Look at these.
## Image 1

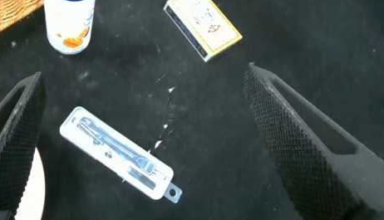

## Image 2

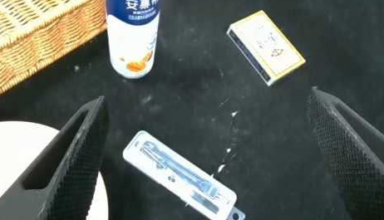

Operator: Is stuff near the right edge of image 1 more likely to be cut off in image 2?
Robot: yes
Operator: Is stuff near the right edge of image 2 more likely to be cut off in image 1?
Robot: no
